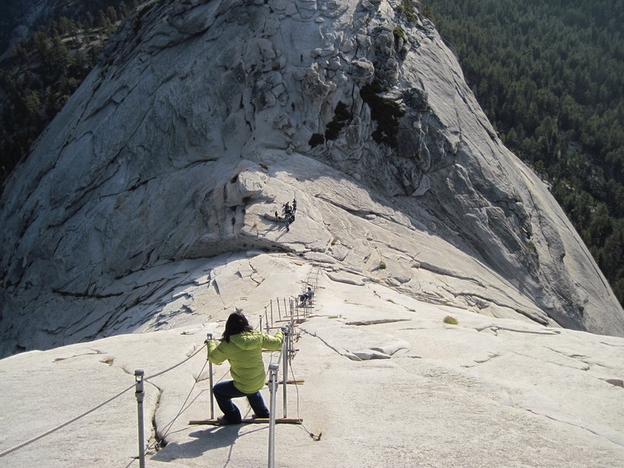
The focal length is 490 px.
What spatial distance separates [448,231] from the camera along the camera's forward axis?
34.1m

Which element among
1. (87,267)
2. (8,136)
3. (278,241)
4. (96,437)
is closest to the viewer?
(96,437)

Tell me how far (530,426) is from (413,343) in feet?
17.3

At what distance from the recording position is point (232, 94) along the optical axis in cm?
3450

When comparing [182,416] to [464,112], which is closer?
[182,416]

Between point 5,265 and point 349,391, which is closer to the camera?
point 349,391

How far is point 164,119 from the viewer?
116 ft

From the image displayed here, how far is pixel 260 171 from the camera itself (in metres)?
30.3

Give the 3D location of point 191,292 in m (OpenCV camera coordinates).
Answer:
(-5.52, 2.70, 22.25)

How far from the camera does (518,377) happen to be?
1053 cm

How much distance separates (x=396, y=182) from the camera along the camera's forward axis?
34656 millimetres

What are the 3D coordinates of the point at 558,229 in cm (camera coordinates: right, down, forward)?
(1992, -35, 3934)

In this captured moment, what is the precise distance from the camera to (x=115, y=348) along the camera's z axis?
41.0ft

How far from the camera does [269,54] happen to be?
34.3 metres

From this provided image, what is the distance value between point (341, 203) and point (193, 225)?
9510mm

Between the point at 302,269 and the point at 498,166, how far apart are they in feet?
71.5

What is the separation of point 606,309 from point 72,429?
135 ft

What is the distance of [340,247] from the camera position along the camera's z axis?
27391 millimetres

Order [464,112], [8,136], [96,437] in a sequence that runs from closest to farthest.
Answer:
[96,437], [464,112], [8,136]

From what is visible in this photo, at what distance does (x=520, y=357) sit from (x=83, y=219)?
31.2 metres

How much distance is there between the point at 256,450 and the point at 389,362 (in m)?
4.72

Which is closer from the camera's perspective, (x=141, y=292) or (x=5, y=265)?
(x=141, y=292)

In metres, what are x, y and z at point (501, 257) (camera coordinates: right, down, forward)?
(13.26, 1.61, 33.94)
